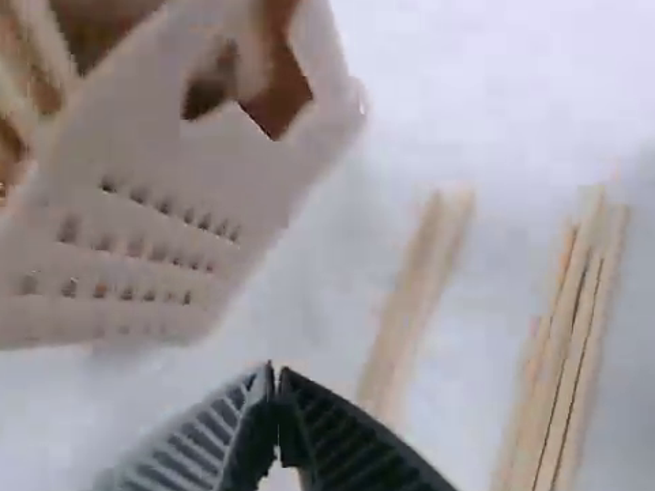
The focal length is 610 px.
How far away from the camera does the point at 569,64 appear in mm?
264

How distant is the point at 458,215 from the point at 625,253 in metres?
0.065

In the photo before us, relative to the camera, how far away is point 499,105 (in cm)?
26.4

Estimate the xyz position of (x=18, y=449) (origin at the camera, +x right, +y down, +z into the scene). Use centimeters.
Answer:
(-14.1, 9.3, 27.5)

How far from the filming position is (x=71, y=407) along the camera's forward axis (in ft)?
0.899

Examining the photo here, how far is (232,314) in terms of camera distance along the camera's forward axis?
267 mm

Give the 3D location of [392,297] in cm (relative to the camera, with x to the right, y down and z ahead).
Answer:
(2.7, 2.2, 25.6)

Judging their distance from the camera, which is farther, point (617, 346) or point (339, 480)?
point (617, 346)

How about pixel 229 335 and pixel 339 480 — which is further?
pixel 229 335

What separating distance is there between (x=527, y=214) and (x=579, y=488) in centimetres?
10.7

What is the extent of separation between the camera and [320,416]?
0.114m

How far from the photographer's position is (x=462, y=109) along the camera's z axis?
0.874 ft

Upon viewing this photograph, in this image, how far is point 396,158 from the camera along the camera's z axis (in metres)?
0.266

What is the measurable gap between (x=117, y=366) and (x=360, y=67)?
0.566 ft

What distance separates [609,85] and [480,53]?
2.12 inches

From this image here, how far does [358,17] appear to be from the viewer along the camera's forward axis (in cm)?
28.2

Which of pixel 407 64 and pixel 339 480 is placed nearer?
pixel 339 480

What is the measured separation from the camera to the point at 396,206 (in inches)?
10.34

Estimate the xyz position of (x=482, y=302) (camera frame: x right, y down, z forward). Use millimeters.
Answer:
(63, 23, 249)

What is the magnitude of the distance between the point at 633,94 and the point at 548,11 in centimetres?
5.1
